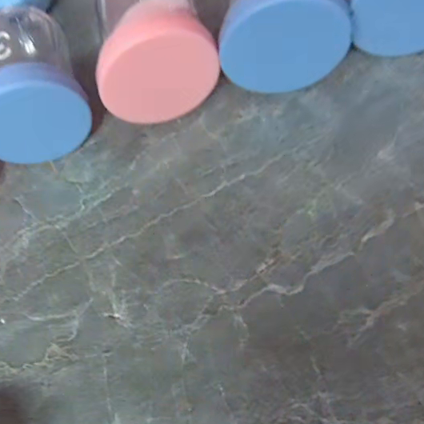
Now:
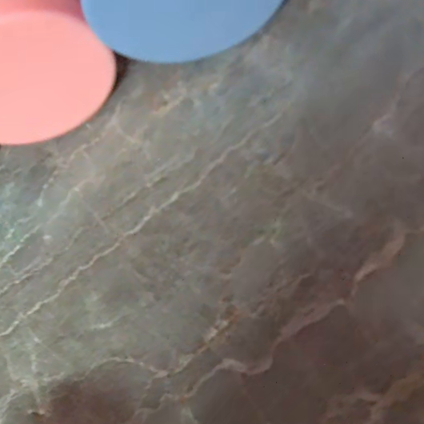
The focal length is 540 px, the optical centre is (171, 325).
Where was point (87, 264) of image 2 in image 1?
[168, 213]
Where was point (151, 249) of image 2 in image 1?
[221, 208]
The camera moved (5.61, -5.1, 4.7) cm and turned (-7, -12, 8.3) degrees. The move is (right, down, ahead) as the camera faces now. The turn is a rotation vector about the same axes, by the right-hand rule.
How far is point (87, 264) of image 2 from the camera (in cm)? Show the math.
Match in image 1: (168, 213)
Lens distortion: small, but non-square pixels can throw off triangulation
Depth by eye: about 14.7 cm
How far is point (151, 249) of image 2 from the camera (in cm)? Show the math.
Match in image 1: (221, 208)
Lens distortion: small, but non-square pixels can throw off triangulation
Depth by eye: about 13.8 cm
